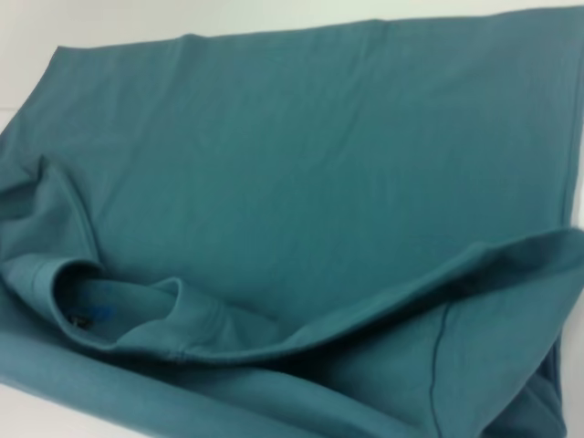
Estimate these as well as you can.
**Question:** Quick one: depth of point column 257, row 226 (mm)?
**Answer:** 396 mm

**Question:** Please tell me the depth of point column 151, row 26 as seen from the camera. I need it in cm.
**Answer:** 60.5 cm

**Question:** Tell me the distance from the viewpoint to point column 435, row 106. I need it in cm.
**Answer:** 40.5 cm

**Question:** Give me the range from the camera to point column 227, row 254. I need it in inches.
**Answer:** 15.4 in

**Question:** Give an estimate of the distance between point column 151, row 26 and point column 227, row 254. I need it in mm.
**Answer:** 337 mm

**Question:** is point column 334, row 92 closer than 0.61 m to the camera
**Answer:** Yes

